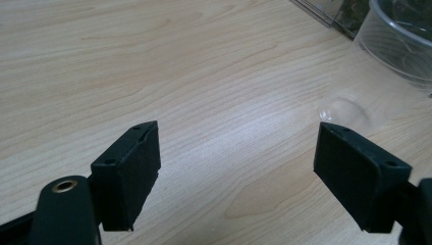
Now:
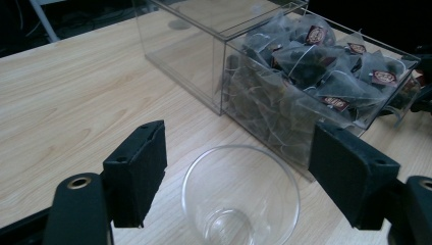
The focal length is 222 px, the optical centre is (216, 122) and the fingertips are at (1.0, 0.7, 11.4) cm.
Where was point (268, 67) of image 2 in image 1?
out of view
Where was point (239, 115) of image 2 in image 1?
[355, 26]
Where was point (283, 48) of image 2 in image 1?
out of view
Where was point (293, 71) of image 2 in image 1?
out of view
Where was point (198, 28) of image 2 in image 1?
out of view
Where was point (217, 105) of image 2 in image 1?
[329, 17]
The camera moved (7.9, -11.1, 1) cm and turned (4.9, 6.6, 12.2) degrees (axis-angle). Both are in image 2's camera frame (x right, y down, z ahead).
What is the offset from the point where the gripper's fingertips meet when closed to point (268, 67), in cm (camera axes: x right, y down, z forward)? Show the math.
Match in image 1: out of view, so can't triangulate
Estimated depth ≈ 20.9 cm
Right of the camera = (x - centre x) · depth / focal length = (268 - 216) · 20.9 / 222 = 4.9 cm
Down from the camera = (y - centre y) · depth / focal length = (67 - 122) · 20.9 / 222 = -5.2 cm
Offset = (right, down, depth) - fingertips = (4.9, -5.2, 20.9) - (1.0, 0.7, 11.4) = (3.9, -5.9, 9.5) cm
Between the fingers? no
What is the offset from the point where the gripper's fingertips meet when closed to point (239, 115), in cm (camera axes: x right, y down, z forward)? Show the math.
Match in image 1: (355, 26)
Lens distortion: small
Without the rotation = (355, 26) rotated by (-4.9, -6.6, -12.2) degrees = (299, 30)
Disparity in y = 30 - 115 = -85 px
Pixels from centre = 30 - 122 = -92 px
Depth = (focal length · move down - pixels from centre · move ahead) / disparity = (222 · (-11.1) - (-92) · 1) / (-85) = (-2464.2 - (-92)) / (-85) = -2372.2 / (-85) = 27.9 cm
Right of the camera = (x - centre x) · depth / focal length = (239 - 216) · 27.9 / 222 = 2.9 cm
Down from the camera = (y - centre y) · depth / focal length = (115 - 122) · 27.9 / 222 = -0.9 cm
Offset = (right, down, depth) - fingertips = (2.9, -0.9, 27.9) - (1.0, 0.7, 11.4) = (1.9, -1.6, 16.5) cm
Between the fingers? no
